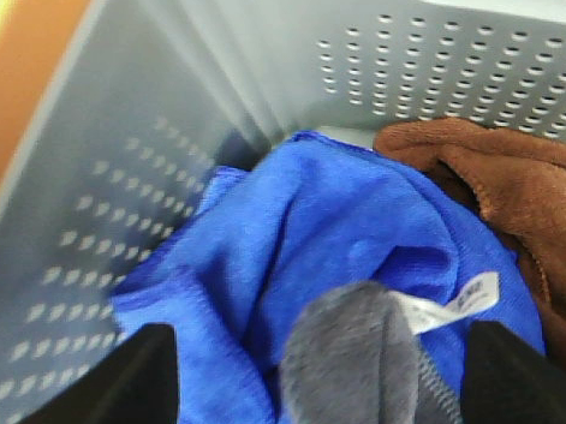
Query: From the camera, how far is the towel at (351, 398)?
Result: About 6.2 in.
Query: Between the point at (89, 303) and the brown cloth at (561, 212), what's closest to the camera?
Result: The point at (89, 303) sits closer.
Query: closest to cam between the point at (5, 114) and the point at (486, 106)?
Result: The point at (5, 114) is closest.
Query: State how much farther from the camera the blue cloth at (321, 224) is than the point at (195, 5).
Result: Just about 1.6 in.
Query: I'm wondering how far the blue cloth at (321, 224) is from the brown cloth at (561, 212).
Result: About 4.0 in apart.
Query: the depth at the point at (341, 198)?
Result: It's roughly 8.5 in from the lens.
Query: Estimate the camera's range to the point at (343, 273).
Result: Approximately 8.1 in.
